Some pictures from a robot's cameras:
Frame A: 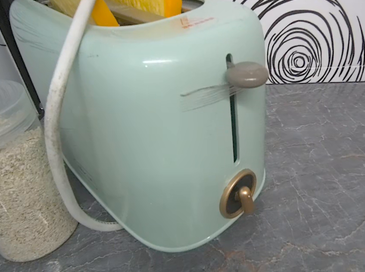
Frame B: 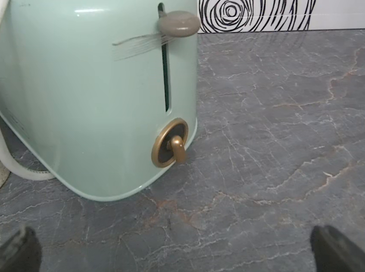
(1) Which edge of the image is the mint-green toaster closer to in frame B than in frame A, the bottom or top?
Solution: top
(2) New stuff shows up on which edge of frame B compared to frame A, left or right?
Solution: right
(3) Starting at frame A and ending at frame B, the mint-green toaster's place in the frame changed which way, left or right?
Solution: left
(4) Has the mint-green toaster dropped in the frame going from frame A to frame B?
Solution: no
